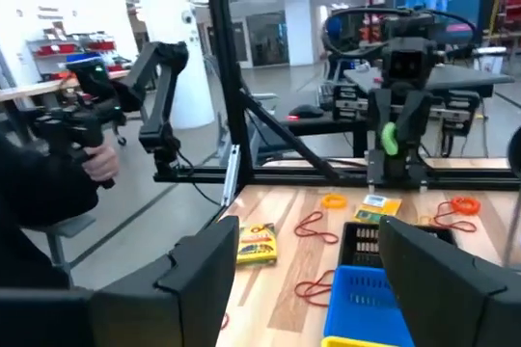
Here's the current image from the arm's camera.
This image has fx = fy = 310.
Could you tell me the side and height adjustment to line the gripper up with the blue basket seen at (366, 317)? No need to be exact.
0.10 meters to the right and 0.25 meters down

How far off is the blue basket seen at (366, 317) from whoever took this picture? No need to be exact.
about 0.39 meters

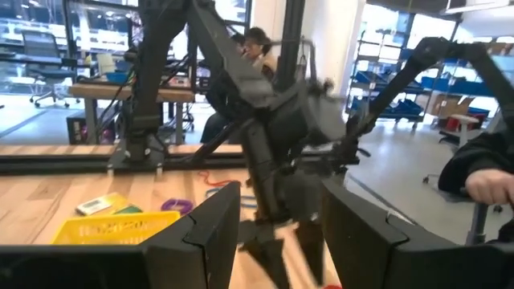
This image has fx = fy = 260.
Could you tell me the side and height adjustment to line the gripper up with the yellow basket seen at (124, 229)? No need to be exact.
0.21 meters to the left and 0.19 meters down

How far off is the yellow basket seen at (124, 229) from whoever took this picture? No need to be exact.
about 0.38 meters

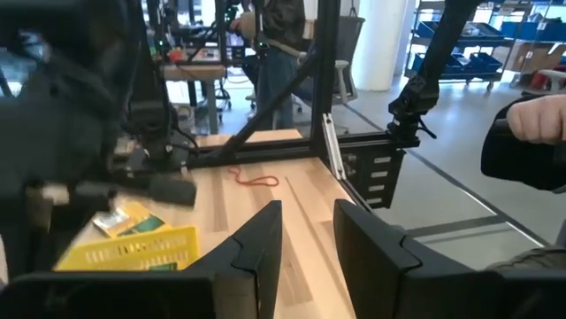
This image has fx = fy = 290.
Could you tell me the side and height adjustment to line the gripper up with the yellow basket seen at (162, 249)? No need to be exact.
0.17 meters to the left and 0.18 meters down

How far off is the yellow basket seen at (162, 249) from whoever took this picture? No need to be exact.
about 0.37 meters

